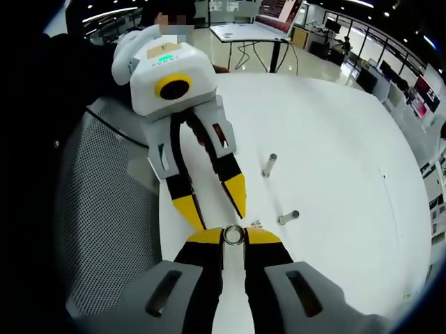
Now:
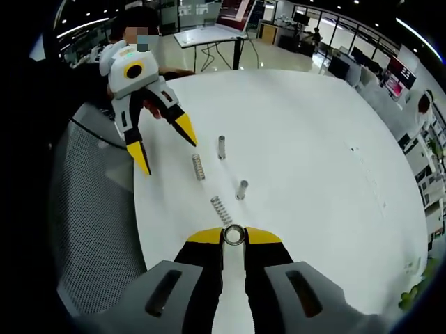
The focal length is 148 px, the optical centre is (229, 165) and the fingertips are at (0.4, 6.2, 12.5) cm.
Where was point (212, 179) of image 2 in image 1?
[253, 198]
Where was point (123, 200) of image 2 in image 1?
[145, 202]
